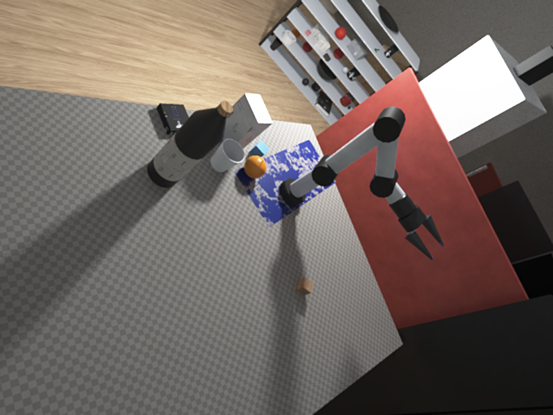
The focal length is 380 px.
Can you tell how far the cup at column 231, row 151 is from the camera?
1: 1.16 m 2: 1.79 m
1: 1.16 m

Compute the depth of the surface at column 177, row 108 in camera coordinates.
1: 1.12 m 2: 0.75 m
1: 1.12 m

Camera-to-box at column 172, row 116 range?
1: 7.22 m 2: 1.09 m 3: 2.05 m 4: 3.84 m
2: 1.09 m

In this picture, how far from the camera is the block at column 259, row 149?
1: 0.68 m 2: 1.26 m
2: 1.26 m

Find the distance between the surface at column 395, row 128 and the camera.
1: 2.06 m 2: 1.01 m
2: 1.01 m

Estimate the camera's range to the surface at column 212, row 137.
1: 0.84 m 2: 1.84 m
1: 0.84 m

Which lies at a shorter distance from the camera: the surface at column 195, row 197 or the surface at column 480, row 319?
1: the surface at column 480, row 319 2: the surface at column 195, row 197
2: the surface at column 195, row 197

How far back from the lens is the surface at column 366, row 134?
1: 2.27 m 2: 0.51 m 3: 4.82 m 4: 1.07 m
4: 1.07 m

